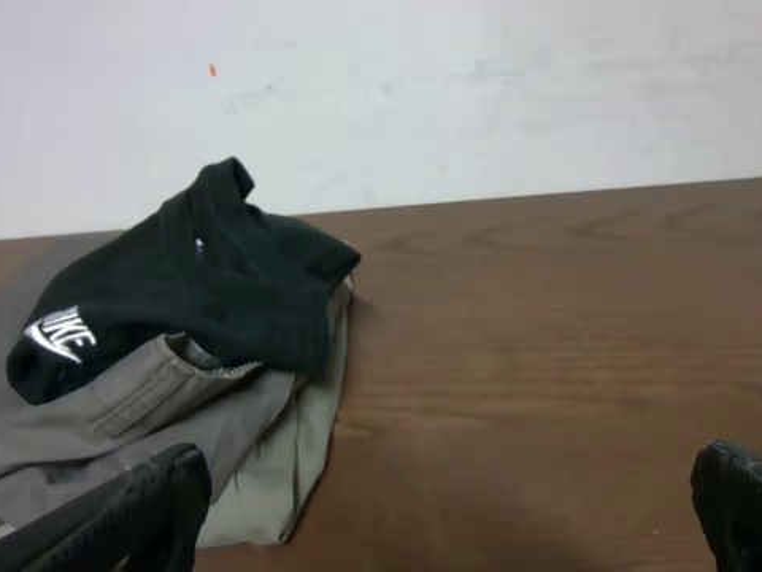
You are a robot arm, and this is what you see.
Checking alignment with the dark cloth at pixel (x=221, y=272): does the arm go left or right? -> left
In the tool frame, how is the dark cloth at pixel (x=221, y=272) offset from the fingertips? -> 0.134 metres left, 0.051 metres down and 0.200 metres forward
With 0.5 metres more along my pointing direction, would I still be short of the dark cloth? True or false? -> false
